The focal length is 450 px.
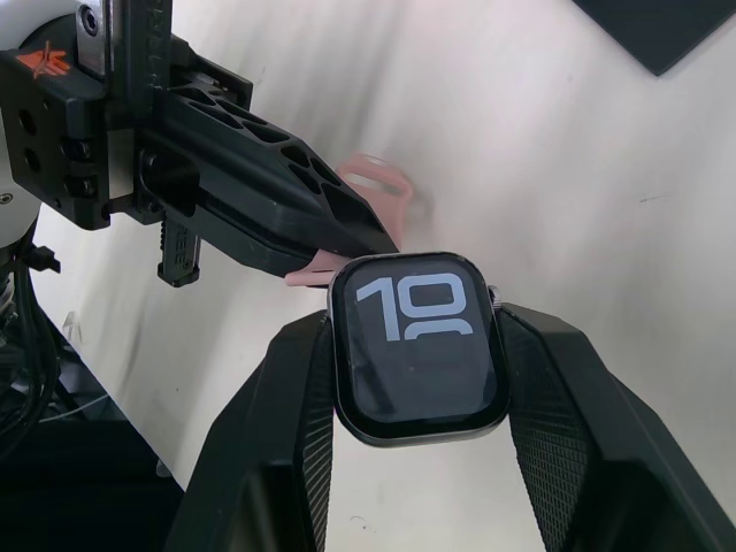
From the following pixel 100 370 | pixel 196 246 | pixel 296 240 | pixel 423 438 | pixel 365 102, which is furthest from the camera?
pixel 100 370

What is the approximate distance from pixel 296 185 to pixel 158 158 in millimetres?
44

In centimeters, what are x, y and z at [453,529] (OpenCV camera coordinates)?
(2.9, 8.4, 15.1)

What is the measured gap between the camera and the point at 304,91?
9.12 inches

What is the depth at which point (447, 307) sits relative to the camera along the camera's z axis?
93 mm

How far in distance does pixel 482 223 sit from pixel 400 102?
0.069 meters

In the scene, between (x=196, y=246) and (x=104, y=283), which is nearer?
(x=196, y=246)

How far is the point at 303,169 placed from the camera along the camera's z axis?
11.0cm

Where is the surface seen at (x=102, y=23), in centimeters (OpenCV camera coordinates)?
(-6.2, -5.9, 10.4)

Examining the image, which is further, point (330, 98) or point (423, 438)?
point (330, 98)

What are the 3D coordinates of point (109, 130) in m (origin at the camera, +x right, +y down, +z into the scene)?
(-0.066, -0.038, 0.115)

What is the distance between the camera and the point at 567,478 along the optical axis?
6.5 centimetres

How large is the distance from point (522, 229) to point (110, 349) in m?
0.300

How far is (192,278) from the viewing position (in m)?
0.173

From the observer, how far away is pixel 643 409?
2.46 inches

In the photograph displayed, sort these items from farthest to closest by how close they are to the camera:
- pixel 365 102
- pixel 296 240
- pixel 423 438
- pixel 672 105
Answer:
pixel 365 102 → pixel 672 105 → pixel 296 240 → pixel 423 438

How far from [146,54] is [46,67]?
0.083 ft

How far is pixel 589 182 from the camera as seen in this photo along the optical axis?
14.1cm

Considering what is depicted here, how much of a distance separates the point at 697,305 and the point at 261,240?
11.6 cm

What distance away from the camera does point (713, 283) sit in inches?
4.66

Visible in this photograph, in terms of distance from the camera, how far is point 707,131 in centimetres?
12.4

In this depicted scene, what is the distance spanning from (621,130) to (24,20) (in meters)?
0.169
